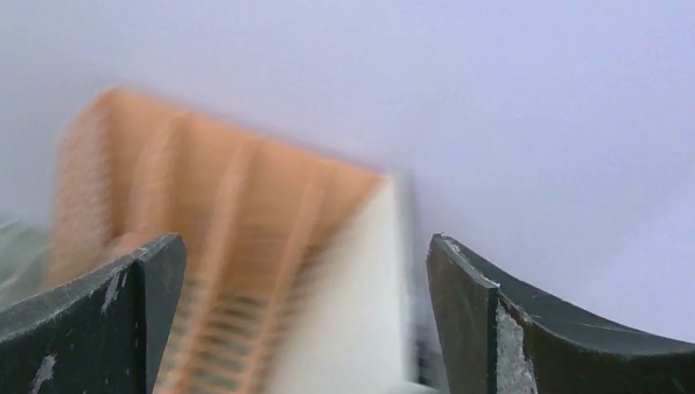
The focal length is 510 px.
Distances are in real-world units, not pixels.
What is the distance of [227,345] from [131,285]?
573mm

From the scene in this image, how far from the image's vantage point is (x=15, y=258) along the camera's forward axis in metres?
0.637

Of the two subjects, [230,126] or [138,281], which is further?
[230,126]

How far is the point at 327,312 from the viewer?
0.511m

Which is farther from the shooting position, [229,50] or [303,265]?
[303,265]

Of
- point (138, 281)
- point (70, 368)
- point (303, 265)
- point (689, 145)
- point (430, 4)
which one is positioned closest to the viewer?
point (70, 368)

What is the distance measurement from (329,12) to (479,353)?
1.264ft

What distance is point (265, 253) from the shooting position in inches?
24.63

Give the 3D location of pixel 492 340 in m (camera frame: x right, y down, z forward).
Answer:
(0.026, 0.026, 0.093)

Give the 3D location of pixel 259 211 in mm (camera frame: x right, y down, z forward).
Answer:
(-102, 17, 582)

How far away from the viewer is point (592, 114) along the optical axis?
46.0 centimetres

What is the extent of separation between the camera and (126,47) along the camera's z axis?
0.484 meters

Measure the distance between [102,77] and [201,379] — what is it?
36.5 centimetres

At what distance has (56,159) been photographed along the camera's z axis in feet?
1.961

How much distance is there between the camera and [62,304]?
8.7cm

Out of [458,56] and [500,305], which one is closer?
[500,305]

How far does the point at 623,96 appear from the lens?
442 mm

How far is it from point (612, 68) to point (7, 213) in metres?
0.746

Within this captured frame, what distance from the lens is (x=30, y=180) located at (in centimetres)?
62.9

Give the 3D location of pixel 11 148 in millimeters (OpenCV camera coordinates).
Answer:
(-413, -59, 597)

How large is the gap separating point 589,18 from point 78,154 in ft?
1.563

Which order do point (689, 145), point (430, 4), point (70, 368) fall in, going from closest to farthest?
point (70, 368)
point (430, 4)
point (689, 145)

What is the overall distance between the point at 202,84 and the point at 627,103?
39.5 cm
